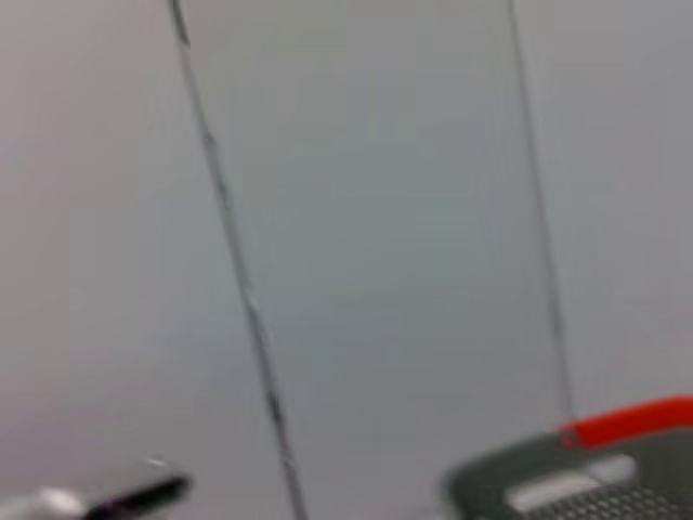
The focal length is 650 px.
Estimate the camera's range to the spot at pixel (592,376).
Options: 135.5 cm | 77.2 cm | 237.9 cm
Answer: 77.2 cm
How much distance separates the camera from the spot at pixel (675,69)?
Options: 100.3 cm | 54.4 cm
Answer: 54.4 cm
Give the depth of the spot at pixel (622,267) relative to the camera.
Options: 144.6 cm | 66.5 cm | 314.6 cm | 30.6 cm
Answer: 66.5 cm
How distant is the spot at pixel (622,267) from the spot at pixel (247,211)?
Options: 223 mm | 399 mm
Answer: 399 mm
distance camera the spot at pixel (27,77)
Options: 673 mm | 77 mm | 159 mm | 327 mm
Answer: 673 mm
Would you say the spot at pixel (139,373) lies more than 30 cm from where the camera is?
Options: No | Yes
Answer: Yes
